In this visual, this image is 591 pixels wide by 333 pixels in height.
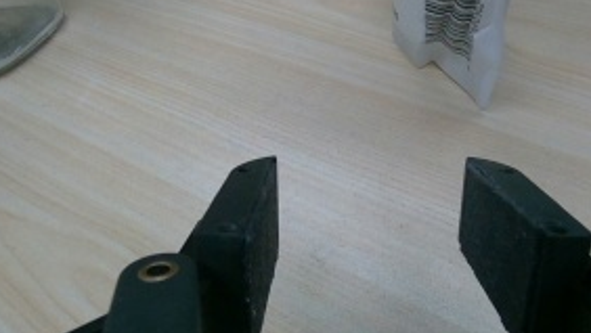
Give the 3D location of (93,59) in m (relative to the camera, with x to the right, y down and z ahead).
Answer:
(-0.102, -0.054, 0.238)

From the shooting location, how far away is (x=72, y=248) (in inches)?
6.54

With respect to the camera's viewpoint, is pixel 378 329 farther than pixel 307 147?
No

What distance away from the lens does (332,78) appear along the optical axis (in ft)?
0.676

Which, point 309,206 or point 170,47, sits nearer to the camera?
point 309,206

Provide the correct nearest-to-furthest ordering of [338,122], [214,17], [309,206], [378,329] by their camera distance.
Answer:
[378,329] < [309,206] < [338,122] < [214,17]

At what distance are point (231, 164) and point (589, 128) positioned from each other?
141 millimetres

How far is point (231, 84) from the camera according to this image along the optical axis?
0.213 m

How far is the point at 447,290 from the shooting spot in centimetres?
13.8

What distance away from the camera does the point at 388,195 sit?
16.2 cm

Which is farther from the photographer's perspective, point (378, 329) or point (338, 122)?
point (338, 122)

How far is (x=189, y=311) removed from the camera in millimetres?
60

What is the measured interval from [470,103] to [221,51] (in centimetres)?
12.3

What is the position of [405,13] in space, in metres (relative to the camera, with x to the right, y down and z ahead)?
(0.047, -0.065, 0.188)

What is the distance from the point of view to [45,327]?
0.486 ft

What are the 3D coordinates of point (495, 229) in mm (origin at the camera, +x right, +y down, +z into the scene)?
(37, 12, 82)

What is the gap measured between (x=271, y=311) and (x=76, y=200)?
0.091 metres

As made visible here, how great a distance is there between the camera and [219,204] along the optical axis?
8.1 cm

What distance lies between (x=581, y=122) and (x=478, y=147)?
44 mm

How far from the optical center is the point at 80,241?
16.7 cm

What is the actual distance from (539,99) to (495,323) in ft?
0.332

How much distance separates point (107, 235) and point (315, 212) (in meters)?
0.074

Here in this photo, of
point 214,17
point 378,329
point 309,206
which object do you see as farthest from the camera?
point 214,17
